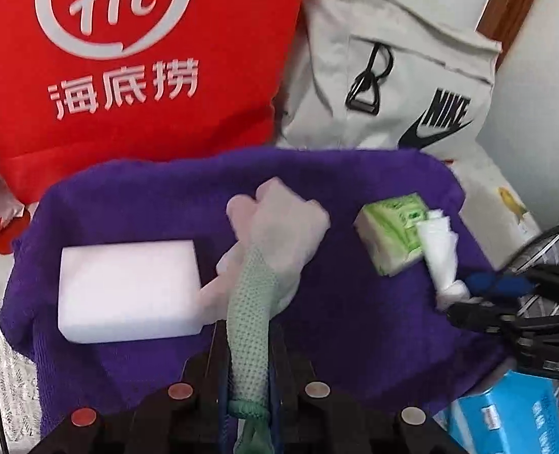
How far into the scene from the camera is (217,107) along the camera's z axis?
205 mm

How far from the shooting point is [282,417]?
0.067 metres

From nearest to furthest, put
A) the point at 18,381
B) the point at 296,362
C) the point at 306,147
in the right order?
1. the point at 296,362
2. the point at 18,381
3. the point at 306,147

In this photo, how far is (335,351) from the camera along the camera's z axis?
0.188 meters

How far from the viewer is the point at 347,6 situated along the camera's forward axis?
0.202 m

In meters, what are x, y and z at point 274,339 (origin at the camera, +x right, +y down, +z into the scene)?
(-0.001, 0.037, 0.099)

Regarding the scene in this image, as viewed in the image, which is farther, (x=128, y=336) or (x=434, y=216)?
(x=434, y=216)

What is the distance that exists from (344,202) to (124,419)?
9.04 inches

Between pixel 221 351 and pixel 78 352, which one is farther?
pixel 78 352

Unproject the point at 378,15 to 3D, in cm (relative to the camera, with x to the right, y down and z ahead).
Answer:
(8.6, -17.6, 20.7)

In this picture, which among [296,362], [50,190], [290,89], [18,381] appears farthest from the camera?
[290,89]

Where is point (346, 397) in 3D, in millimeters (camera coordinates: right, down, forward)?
(19, 45, 73)

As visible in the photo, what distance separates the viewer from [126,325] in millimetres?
142

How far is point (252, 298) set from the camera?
10.7 centimetres

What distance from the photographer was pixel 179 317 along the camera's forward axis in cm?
15.3

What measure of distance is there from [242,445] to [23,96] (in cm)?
21.7

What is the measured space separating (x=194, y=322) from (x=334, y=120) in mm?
193

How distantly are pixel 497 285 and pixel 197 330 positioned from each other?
0.729 feet

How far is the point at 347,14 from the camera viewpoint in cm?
20.6

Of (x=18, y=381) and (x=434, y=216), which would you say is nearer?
(x=18, y=381)

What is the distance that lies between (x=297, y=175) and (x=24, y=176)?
0.215m

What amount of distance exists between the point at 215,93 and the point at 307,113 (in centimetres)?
9.5

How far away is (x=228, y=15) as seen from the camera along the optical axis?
0.496ft
